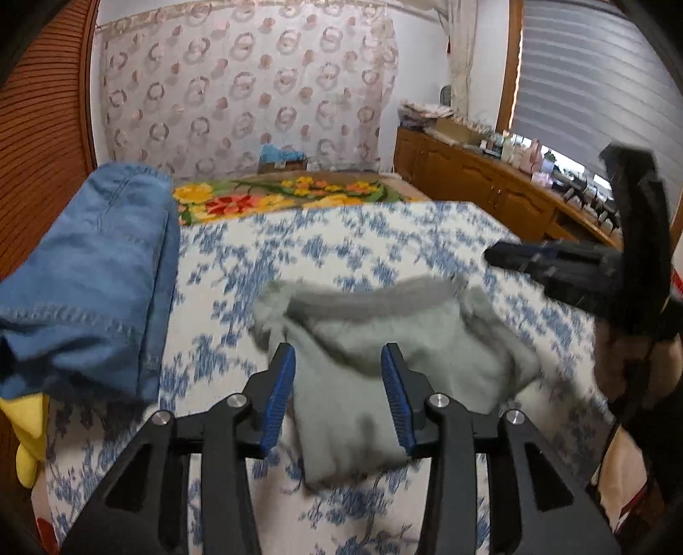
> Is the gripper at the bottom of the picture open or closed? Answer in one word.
Open
> Check which of the spot at pixel x=482, y=116 and the pants at x=348, y=405 is farther from the camera.
The spot at pixel x=482, y=116.
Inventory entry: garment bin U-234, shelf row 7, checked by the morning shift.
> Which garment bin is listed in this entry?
Bin U-234
> How long would a straight line from the spot at pixel x=386, y=191 to the spot at pixel x=434, y=273 be? A rough figure will do. Spell it out.
One hundred five centimetres.
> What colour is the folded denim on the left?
The folded denim is blue.
> Are the camera and the sheet at x=342, y=239 less than 10 centimetres apart? Write 1 for yes and 0 for no.
0
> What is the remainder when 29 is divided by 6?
The remainder is 5.
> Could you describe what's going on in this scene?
A gripper is held over a grey-green garment lying on a surface covered with a floral-patterned cloth, with folded denim to the left. A hand on the right holds another black device. Behind them are a patterned curtain, a wooden cabinet with assorted items on top and a window with a striped blind.
> Could you tell me how far apart the pants at x=348, y=405 and the sheet at x=342, y=239 really are? A rough figure will do. Spell it out.
Twenty-two centimetres.
